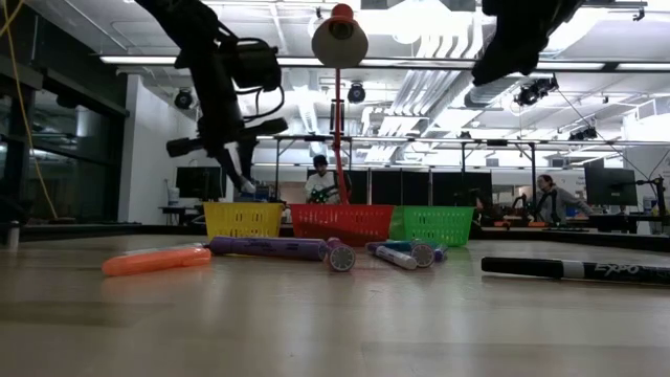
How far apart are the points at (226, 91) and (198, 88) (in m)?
0.041
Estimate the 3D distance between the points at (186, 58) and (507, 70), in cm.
46.1
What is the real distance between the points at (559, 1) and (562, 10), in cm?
1.3
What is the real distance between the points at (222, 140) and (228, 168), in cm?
4.2
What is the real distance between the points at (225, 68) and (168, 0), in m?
0.115
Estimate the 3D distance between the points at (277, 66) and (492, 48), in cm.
31.5
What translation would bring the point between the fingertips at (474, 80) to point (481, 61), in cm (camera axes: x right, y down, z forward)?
-0.1, -1.8, -2.4
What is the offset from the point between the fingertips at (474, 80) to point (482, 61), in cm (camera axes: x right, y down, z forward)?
0.0, -1.8, -2.5
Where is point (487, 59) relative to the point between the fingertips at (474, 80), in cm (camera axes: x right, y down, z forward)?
0.5, -1.9, -2.9
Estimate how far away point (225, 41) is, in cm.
49.9
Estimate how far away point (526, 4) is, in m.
0.388
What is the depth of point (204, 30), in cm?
48.6
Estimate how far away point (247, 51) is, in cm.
53.1
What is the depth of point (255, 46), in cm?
55.0
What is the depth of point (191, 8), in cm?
47.9
